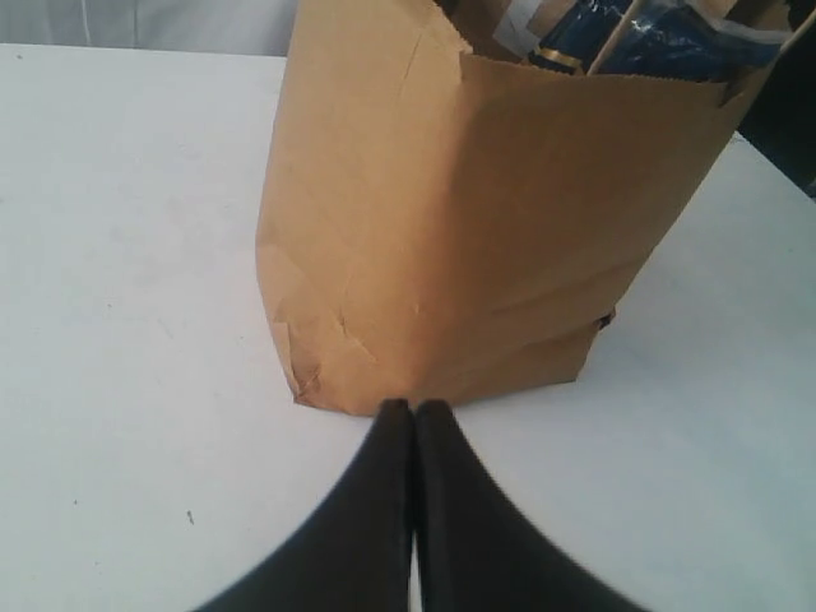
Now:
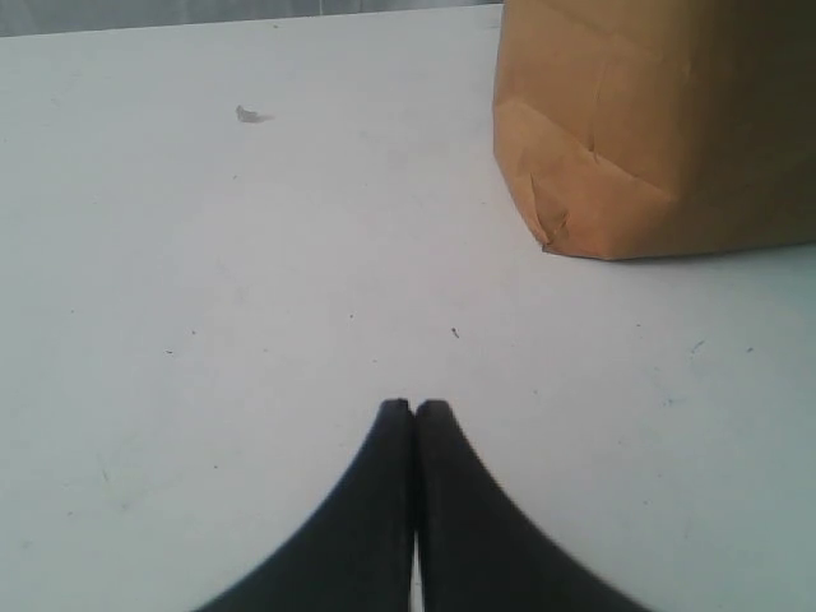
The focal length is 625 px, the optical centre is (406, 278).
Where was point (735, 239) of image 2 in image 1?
[460, 399]
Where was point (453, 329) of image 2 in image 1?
[188, 512]
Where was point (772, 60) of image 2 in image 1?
[483, 302]
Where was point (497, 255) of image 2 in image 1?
[250, 408]
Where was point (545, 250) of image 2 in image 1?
[296, 401]
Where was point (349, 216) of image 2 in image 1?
[91, 355]
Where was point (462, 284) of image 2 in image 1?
[209, 449]
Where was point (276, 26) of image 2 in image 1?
[21, 57]
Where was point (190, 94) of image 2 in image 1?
out of view
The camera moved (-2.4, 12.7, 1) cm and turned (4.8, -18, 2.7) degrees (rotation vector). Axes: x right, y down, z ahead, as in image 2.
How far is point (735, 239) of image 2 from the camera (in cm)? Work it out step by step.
Match in image 1: (460, 399)
Lens distortion: small
Without the rotation = (460, 399) rotated by (-4.8, 18, -2.7) degrees = (682, 460)
Disparity in y = 460 - 239 = 221 px
Pixels from centre = 460 - 278 = 182 px
Depth = (focal length * move down - pixels from centre * move ahead) / disparity = (625 * 12.7 - 182 * 1) / 221 = (7937.5 - 182) / 221 = 7755.5 / 221 = 35.1 cm
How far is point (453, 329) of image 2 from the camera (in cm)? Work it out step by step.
Match in image 1: (188, 512)
Lens distortion: small
Without the rotation = (188, 512) rotated by (-4.8, 18, -2.7) degrees = (401, 565)
Disparity in y = 565 - 329 = 236 px
Pixels from centre = 565 - 278 = 287 px
Depth = (focal length * move down - pixels from centre * move ahead) / disparity = (625 * 12.7 - 287 * 1) / 236 = (7937.5 - 287) / 236 = 7650.5 / 236 = 32.4 cm
